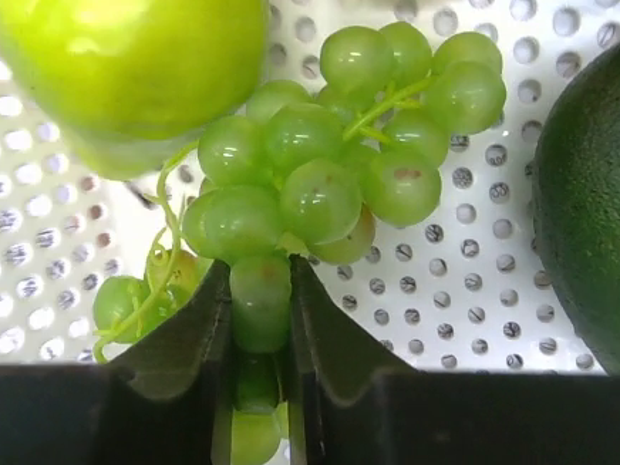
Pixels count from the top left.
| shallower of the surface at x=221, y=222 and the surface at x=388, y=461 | the surface at x=388, y=461 |
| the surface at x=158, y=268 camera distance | 15.5 cm |
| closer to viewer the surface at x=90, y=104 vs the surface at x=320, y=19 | the surface at x=90, y=104 |
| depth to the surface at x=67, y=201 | 19.1 cm |
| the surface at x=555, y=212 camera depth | 13.1 cm |
